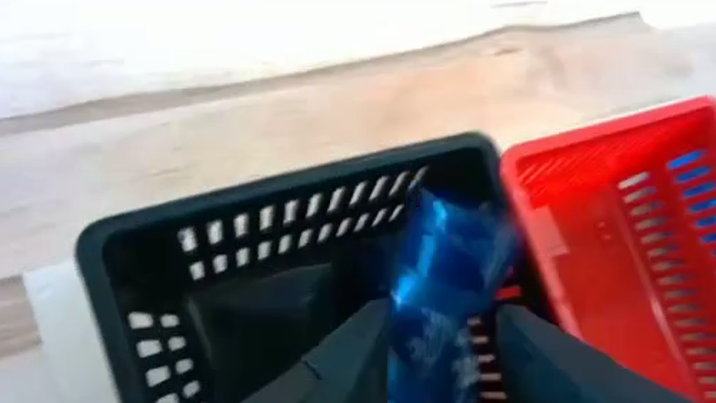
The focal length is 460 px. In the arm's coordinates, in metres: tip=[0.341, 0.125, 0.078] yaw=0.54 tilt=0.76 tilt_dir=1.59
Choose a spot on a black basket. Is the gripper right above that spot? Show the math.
Black basket: at (142, 245)
Where the gripper would land: (352, 342)
Offset right in the picture ~ -0.069 m
Offset up in the picture ~ 0.018 m
Picture right, in the arm's axes = (cos(yaw), sin(yaw)) = (cos(0.54), sin(0.54)) = (0.858, 0.514)
Picture up, in the arm's axes = (-sin(yaw), cos(yaw)) = (-0.514, 0.858)
Move = offset right * picture right + offset up * picture up = -0.069 * (0.858, 0.514) + 0.018 * (-0.514, 0.858) = (-0.068, -0.020) m
Goal = tip + move = (0.341, 0.125) + (-0.068, -0.020) = (0.273, 0.105) m
Length of the move = sqrt((-0.068)**2 + (-0.020)**2) = 0.071 m
Lined up (within 0.02 m)? 0.071 >= 0.02, so no
